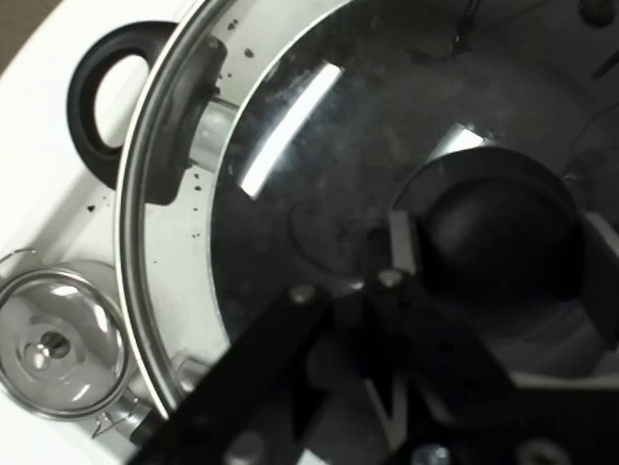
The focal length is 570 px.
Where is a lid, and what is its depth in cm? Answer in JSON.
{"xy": [54, 342], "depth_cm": 35.0}
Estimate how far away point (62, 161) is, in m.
0.377
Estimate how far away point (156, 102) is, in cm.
19.6
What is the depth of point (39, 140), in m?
0.380
